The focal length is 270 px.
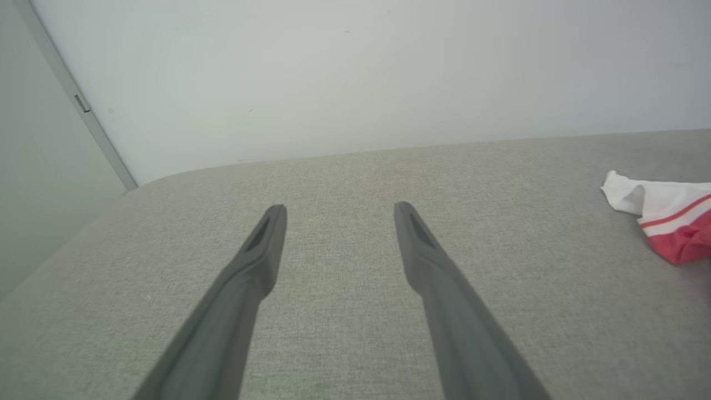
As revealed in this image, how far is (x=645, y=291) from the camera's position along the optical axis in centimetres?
17.5

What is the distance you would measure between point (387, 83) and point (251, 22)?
26.7 cm

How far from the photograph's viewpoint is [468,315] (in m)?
0.060

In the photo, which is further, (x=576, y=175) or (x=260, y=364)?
(x=576, y=175)

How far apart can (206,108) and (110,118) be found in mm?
222

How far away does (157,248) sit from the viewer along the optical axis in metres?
0.272

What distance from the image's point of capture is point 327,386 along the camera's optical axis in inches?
6.06

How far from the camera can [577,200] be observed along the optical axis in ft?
0.854

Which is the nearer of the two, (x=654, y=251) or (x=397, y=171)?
(x=654, y=251)

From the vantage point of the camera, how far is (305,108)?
557mm

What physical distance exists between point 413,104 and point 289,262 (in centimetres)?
43.5

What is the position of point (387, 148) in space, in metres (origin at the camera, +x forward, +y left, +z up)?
(0.599, -0.076, 0.097)

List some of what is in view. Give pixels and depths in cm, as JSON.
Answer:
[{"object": "pale wall", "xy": [355, 72], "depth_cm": 52.0}]

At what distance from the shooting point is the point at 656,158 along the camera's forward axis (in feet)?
1.044

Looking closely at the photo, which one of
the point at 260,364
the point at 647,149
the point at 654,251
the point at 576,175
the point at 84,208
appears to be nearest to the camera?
the point at 260,364

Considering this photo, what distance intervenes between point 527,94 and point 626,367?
20.79 inches

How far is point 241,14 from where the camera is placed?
1.538 feet

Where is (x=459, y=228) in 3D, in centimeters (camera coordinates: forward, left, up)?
(24.4, -9.5, -3.2)
